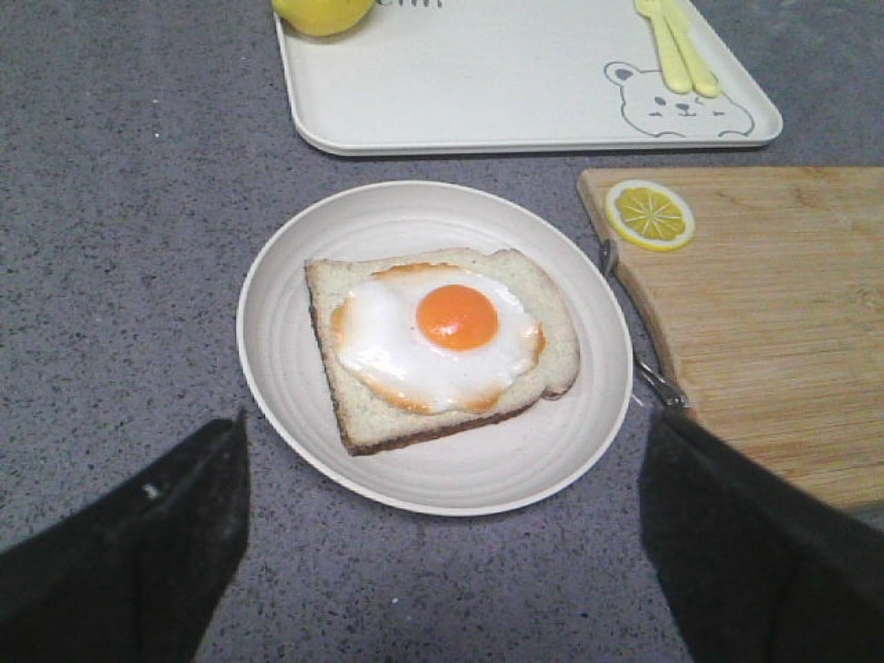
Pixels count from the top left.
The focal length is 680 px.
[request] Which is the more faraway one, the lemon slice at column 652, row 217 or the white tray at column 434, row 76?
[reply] the white tray
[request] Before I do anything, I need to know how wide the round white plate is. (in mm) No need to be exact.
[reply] I'd estimate 193mm.
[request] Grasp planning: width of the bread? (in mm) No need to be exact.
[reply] 134mm
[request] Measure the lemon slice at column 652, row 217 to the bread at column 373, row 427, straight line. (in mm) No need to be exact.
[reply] ~231mm
